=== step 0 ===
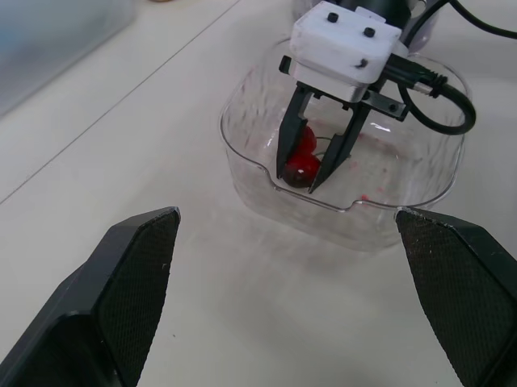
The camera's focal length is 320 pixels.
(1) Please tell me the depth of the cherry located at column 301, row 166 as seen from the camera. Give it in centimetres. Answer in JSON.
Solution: {"result_cm": 24}
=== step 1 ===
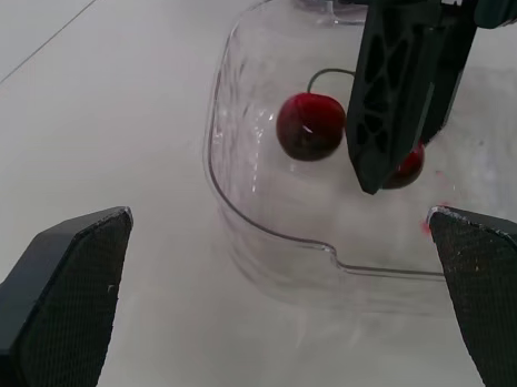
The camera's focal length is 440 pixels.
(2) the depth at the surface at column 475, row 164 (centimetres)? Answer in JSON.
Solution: {"result_cm": 25}
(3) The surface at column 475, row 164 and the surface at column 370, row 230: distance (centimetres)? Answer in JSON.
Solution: {"result_cm": 8}
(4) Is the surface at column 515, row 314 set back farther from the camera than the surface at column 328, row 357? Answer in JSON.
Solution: {"result": false}
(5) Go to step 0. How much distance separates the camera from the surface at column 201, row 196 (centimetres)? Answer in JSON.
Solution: {"result_cm": 26}
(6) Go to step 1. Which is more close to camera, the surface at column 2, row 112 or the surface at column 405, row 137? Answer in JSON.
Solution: {"result": "surface at column 405, row 137"}
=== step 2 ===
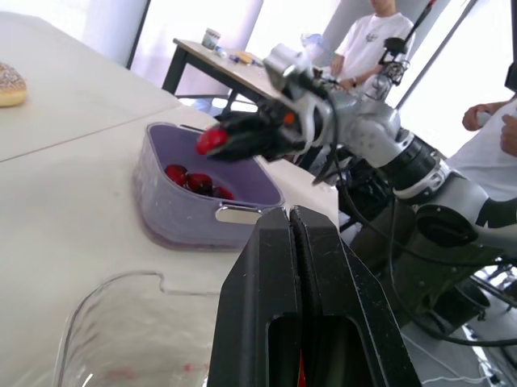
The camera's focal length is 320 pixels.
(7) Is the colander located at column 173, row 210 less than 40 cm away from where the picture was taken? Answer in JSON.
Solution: {"result": true}
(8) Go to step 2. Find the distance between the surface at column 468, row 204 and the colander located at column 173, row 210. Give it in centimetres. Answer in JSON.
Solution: {"result_cm": 31}
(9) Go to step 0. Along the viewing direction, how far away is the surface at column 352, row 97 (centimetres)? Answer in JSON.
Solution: {"result_cm": 16}
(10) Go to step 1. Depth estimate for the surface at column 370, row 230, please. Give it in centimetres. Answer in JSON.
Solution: {"result_cm": 23}
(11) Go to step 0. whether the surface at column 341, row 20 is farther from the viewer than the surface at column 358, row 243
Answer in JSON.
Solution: {"result": false}
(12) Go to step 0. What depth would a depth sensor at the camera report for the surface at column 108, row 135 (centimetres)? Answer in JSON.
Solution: {"result_cm": 31}
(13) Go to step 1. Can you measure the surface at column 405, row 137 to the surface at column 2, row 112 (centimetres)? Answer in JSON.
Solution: {"result_cm": 25}
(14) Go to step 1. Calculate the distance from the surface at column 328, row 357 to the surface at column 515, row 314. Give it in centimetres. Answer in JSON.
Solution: {"result_cm": 13}
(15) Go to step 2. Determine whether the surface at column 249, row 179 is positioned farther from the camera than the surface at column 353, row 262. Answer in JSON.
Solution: {"result": true}
